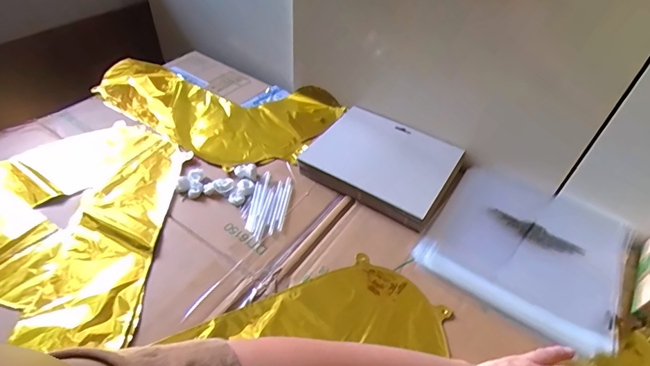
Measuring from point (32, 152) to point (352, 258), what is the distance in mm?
486

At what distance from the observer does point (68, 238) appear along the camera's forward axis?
46.7 centimetres

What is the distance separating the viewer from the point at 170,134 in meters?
0.620

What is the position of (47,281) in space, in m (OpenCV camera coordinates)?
(-0.309, 0.110, 0.435)

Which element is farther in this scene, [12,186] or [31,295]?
[12,186]

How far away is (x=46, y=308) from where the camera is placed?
41.3 centimetres

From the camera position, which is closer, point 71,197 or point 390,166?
point 71,197

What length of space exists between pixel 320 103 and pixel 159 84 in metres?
0.310

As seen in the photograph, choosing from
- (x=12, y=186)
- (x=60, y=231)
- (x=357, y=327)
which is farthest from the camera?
(x=12, y=186)

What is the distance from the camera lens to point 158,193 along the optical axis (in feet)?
1.677

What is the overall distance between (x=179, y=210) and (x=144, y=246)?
72mm

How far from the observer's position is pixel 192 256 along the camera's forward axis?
464 mm

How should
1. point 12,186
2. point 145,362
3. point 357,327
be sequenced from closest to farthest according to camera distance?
1. point 145,362
2. point 357,327
3. point 12,186

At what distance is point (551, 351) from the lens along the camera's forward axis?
1.241ft

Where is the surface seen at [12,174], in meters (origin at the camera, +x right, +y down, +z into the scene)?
(-0.433, -0.012, 0.542)

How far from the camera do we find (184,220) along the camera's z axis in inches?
19.75

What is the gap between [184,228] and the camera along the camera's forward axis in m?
0.494

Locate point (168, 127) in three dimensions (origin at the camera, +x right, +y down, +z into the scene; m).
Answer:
(-0.251, -0.090, 0.629)

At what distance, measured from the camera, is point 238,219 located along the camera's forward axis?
0.499 meters

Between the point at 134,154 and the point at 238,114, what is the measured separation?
0.577 ft

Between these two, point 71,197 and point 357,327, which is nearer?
point 357,327

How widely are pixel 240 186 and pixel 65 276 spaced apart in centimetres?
22.4

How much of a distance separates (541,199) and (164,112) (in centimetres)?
61.9
